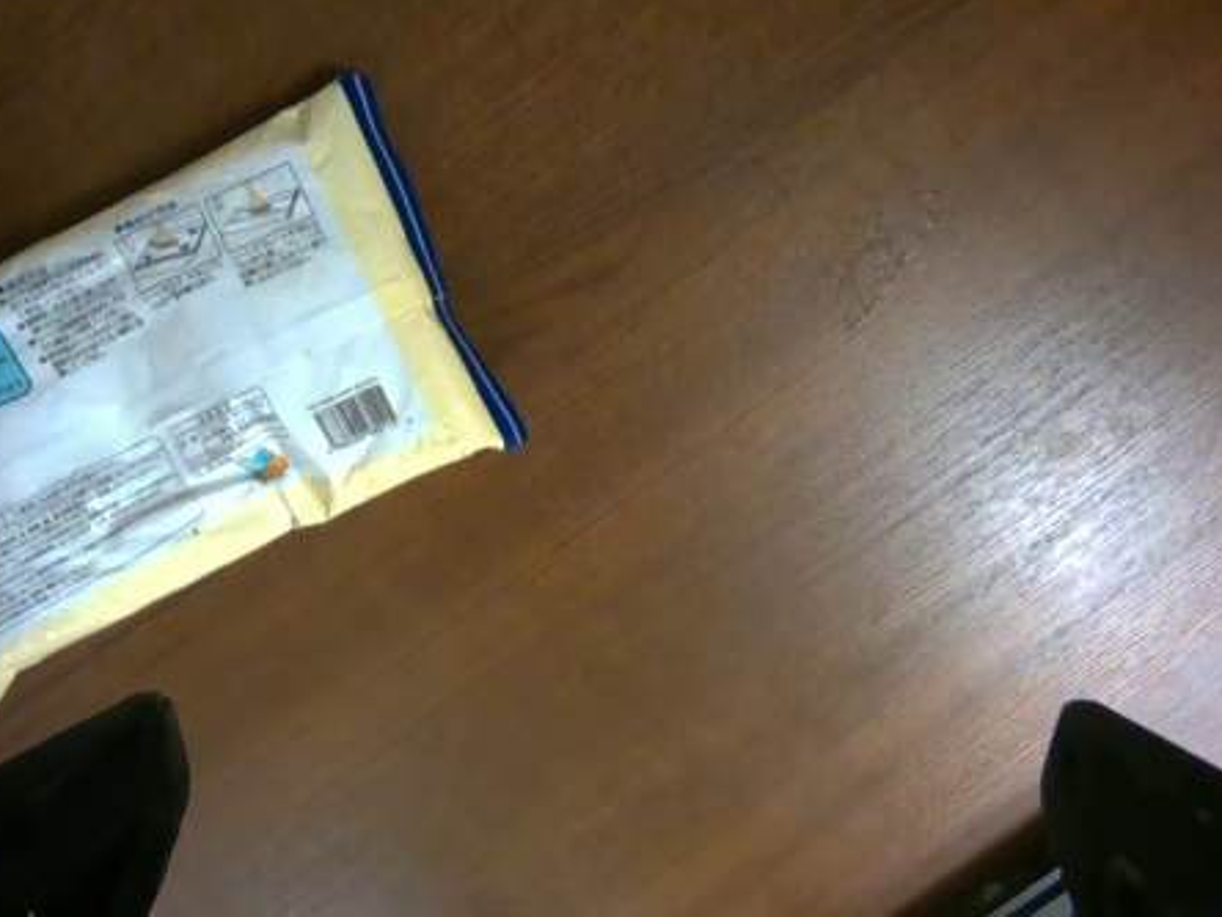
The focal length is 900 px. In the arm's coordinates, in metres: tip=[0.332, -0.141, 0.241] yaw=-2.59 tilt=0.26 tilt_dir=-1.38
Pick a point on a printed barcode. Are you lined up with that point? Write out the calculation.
Printed barcode: pixel (353, 417)
Spot straight below the gripper: (553, 385)
Error right in the image ≈ -0.069 m
Error up in the image ≈ -0.006 m
Image right, in the arm's axes = (cos(yaw), sin(yaw)) = (cos(-2.59), sin(-2.59)) = (-0.852, -0.524)
Image up, in the arm's axes = (-sin(yaw), cos(yaw)) = (0.524, -0.852)
Move = error right × image right + error up × image up = -0.069 × (-0.852, -0.524) + (-0.006) × (0.524, -0.852) = (0.056, 0.041) m
New position = tip + move = (0.332, -0.141) + (0.056, 0.041) = (0.388, -0.100) m
Length of the move = √(0.056² + 0.041²) = 0.069 m
Lined up (within 0.02 m)? 0.069 ≥ 0.02, so no
